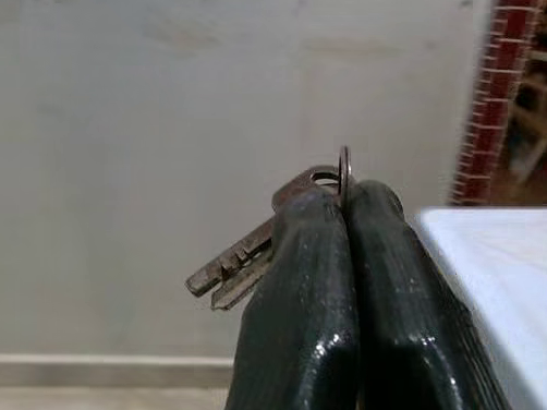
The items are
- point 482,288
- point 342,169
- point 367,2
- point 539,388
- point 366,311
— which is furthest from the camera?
point 367,2

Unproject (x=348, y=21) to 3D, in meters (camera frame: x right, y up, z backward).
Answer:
(0.128, 0.317, -0.743)

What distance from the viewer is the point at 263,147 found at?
82.6 cm

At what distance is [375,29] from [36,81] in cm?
60.7

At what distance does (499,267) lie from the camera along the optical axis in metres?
0.35

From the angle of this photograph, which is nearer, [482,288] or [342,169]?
[342,169]

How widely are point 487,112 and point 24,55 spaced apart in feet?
2.71

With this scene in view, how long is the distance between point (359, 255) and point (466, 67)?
0.80 meters

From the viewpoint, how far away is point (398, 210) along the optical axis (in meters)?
0.09

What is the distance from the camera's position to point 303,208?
83mm

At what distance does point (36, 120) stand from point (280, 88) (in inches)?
17.61

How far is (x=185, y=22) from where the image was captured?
751 millimetres

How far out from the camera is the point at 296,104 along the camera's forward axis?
2.607 ft

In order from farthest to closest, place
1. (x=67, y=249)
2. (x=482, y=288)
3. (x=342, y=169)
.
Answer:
(x=67, y=249), (x=482, y=288), (x=342, y=169)

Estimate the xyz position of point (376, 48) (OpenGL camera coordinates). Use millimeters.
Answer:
(181, 275, -756)

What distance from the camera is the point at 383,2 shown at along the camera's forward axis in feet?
2.40

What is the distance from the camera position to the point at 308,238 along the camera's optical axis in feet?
0.23

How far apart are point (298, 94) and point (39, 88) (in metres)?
0.46

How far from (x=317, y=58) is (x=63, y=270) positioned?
661 mm

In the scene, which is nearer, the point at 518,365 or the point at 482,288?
the point at 518,365

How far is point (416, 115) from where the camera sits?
2.608ft

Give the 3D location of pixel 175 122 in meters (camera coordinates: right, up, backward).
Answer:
(-0.178, 0.150, -0.812)

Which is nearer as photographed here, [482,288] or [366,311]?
[366,311]
